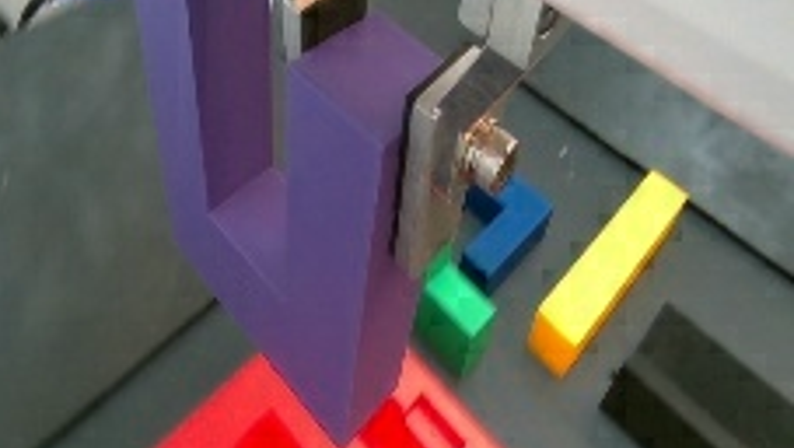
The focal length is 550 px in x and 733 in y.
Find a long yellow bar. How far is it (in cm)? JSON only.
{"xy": [575, 313], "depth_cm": 44.3}
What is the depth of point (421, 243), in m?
0.131
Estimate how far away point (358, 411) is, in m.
0.181
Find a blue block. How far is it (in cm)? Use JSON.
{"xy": [515, 218], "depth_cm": 50.4}
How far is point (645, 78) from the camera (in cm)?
58.3
